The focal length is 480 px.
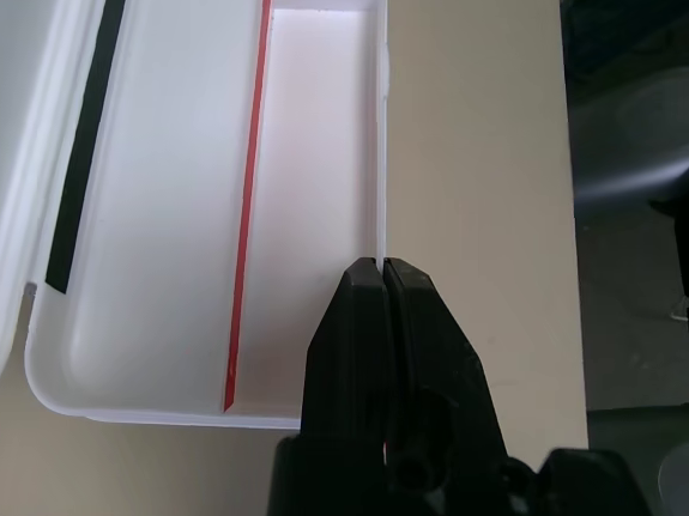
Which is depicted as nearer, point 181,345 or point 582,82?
point 181,345

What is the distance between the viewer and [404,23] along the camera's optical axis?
0.166 metres

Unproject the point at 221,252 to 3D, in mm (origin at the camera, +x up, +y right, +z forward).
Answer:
(2, -33, 128)

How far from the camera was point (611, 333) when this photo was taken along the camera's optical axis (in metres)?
0.889

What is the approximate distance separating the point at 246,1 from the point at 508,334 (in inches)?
5.11

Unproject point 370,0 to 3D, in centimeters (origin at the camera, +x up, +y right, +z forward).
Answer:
(8.5, 0.9, 15.4)

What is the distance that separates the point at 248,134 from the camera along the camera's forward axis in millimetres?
137

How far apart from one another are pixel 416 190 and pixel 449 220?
1.4 centimetres

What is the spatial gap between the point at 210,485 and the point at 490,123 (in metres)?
0.135

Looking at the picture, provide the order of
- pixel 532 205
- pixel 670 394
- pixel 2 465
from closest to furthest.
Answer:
pixel 2 465 → pixel 532 205 → pixel 670 394

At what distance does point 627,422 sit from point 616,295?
71.9cm

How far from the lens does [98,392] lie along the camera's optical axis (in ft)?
0.382

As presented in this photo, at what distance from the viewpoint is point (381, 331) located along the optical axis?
8.7 cm

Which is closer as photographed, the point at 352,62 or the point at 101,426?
the point at 101,426

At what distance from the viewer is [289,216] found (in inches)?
5.28

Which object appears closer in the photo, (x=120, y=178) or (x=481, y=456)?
(x=481, y=456)

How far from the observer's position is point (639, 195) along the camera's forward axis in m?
0.333

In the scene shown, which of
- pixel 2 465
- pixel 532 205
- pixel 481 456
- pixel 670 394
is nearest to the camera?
pixel 481 456

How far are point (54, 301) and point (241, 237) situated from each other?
49mm

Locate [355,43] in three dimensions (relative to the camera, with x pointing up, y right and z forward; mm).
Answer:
(70, 3, 153)

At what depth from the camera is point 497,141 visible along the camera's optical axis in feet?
0.502

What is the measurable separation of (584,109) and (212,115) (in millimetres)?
305

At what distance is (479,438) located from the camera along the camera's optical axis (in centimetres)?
6.7
